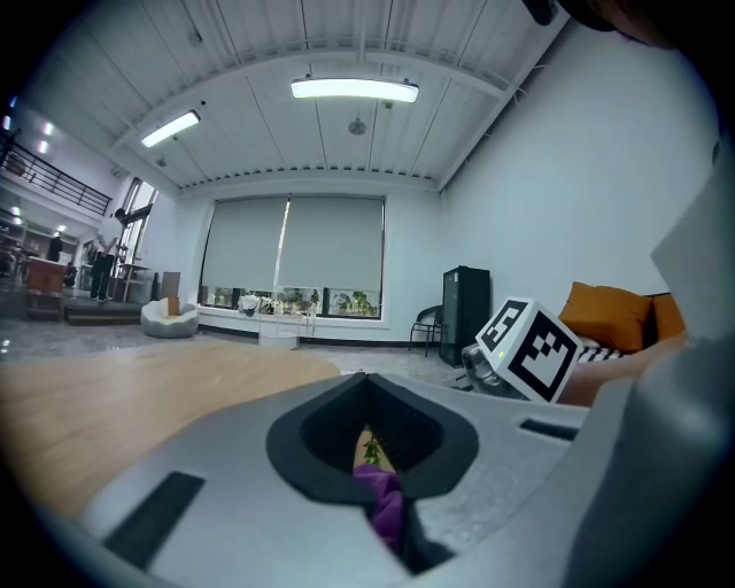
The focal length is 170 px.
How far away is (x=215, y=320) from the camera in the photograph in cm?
234.0

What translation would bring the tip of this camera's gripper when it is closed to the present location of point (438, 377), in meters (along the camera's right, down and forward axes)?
(0.643, 0.726, 1.293)

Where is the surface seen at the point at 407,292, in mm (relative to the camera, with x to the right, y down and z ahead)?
(652, 21, 2689)

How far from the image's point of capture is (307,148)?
6.947 ft

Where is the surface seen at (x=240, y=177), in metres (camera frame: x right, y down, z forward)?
(-2.355, -2.143, 2.499)

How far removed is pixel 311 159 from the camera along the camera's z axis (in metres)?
2.346

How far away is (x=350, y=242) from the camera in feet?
9.269

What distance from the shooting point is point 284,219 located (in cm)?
278.5

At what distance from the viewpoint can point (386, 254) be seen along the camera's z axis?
2728 mm

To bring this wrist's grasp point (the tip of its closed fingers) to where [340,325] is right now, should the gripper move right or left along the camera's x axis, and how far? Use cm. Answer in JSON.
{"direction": "left", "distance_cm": 38.0}

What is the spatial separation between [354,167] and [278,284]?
2.357 meters

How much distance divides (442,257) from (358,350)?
2.009 meters

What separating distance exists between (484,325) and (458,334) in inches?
13.01

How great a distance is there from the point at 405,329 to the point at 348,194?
2.511 meters

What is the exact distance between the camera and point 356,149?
2183 millimetres

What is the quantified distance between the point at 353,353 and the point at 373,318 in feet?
2.466

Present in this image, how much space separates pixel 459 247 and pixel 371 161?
1950mm

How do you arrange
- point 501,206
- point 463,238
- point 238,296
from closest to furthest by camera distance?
point 501,206 < point 463,238 < point 238,296

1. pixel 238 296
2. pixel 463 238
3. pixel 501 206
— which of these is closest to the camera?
pixel 501 206

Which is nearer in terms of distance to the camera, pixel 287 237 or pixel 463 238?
pixel 463 238

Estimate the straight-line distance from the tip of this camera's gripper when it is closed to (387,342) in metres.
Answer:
2.582

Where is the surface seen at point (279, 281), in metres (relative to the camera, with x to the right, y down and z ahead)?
(-1.431, -0.150, 2.712)

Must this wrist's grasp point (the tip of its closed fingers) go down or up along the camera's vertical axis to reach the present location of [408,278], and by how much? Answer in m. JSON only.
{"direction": "up", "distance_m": 0.252}

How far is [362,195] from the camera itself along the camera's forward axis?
2886 millimetres

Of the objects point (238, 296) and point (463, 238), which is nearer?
point (463, 238)

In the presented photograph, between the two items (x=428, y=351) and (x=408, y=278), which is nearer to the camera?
(x=428, y=351)

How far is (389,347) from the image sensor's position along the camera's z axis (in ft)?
8.240
